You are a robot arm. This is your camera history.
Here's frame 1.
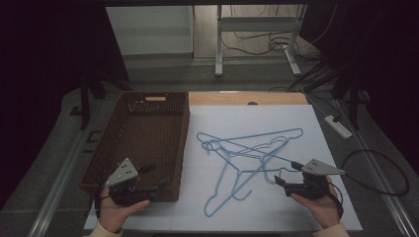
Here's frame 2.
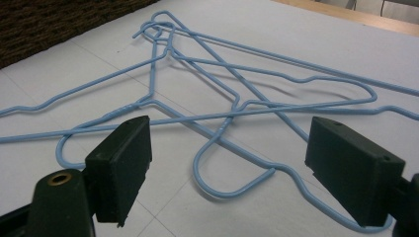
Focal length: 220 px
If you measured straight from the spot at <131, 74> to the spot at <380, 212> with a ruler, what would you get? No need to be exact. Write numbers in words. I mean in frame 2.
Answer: twenty-six centimetres
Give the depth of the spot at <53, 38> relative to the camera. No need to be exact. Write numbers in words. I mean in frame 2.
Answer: thirty centimetres
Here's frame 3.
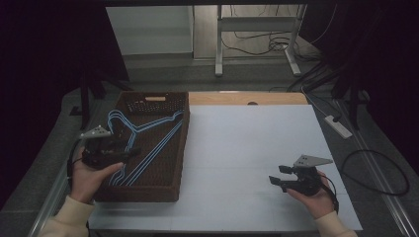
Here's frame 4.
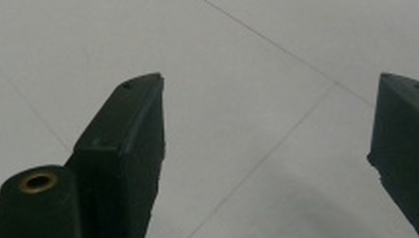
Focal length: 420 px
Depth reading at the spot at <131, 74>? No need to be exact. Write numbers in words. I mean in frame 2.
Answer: twenty-six centimetres
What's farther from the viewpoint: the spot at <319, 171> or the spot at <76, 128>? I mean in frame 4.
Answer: the spot at <76, 128>
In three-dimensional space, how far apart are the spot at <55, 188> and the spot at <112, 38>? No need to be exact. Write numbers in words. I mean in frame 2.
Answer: thirty-one centimetres
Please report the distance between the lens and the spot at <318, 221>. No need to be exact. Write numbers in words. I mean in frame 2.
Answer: fifteen centimetres
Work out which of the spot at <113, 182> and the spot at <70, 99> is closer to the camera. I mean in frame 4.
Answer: the spot at <113, 182>
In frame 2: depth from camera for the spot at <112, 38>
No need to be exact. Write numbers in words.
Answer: thirty-two centimetres
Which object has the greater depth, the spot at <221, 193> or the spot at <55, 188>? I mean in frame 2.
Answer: the spot at <221, 193>
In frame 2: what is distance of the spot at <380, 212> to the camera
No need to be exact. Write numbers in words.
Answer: seven centimetres
